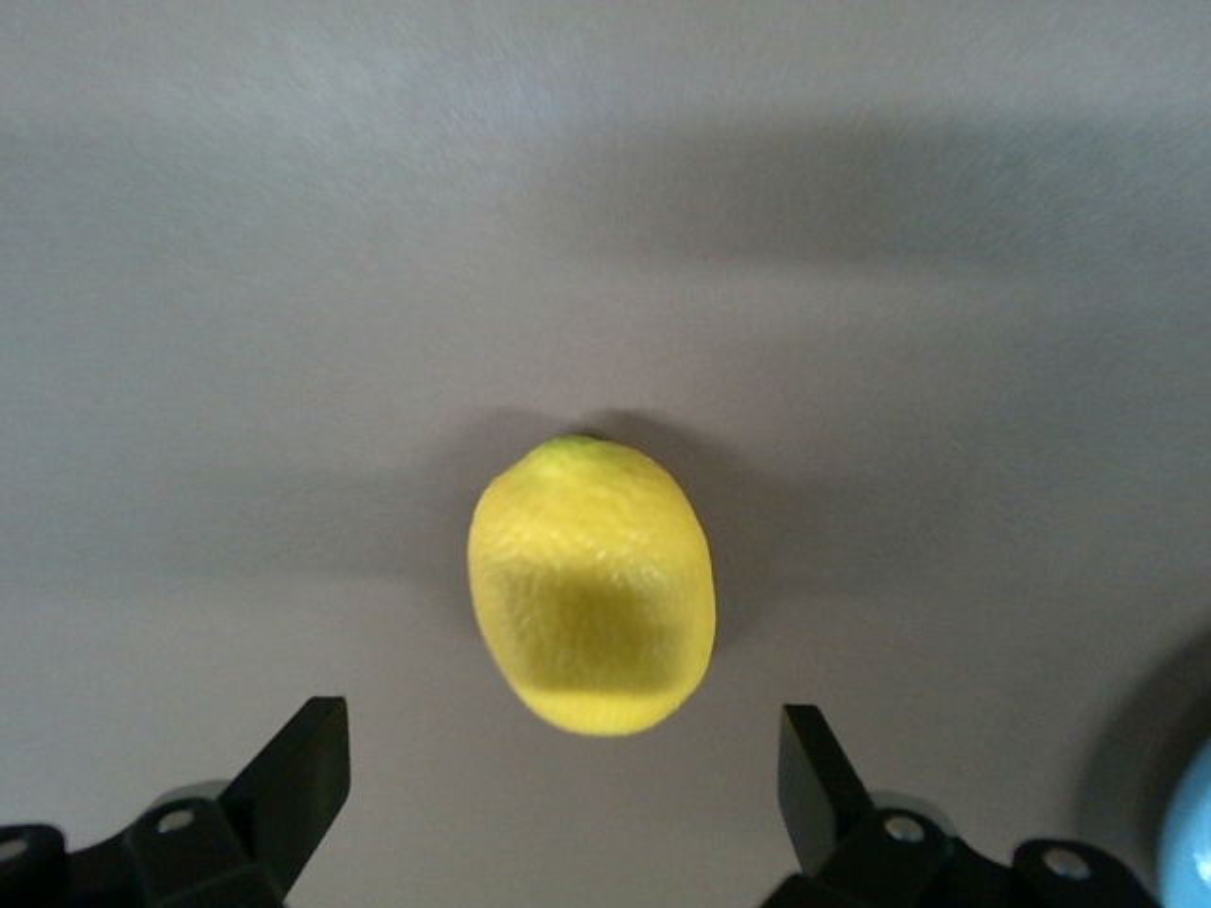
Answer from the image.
The lemon — depth (centimeters)? A rough figure will do. Leave out the unit.
16
Determine whether the lemon is wider than 3cm. Yes or no?
Yes.
